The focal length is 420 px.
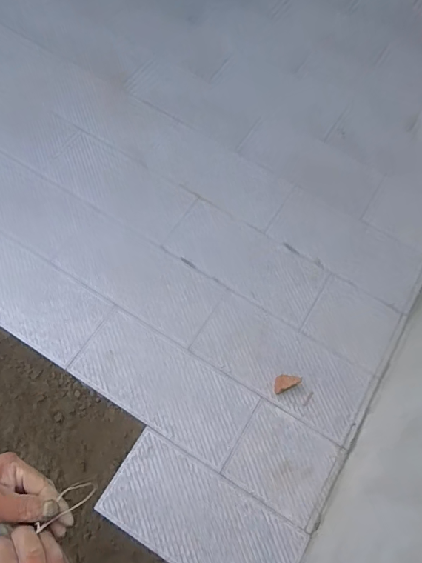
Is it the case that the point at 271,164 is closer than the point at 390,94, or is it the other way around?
the point at 271,164

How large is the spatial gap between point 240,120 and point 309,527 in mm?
1749

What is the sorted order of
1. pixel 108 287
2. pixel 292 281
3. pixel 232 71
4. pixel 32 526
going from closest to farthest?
pixel 32 526 → pixel 108 287 → pixel 292 281 → pixel 232 71

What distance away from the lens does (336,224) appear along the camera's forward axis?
196.2 cm

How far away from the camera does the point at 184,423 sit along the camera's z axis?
1350 mm

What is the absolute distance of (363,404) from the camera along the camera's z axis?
1.550 metres

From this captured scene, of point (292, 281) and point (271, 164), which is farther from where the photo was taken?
point (271, 164)

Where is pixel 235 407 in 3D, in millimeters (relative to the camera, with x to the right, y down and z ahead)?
(78, 446, 1441)

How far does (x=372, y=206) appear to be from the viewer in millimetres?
2059

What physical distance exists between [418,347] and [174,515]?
0.993 metres

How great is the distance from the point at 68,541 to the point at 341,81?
7.829ft

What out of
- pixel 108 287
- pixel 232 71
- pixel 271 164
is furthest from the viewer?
pixel 232 71

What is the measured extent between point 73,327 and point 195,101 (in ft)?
4.251

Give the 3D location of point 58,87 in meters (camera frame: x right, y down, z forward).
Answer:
(-0.767, -0.938, 2.113)

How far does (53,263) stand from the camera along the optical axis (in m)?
1.559

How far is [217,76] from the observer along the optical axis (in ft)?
7.356

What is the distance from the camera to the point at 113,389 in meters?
1.358

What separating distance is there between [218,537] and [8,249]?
1267mm

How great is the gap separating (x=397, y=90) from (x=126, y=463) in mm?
2236

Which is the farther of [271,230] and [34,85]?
[34,85]

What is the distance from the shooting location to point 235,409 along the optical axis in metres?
1.437

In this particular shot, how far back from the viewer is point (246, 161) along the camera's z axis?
2.052m

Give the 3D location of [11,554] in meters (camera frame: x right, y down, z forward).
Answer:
(-0.183, 0.252, 0.324)
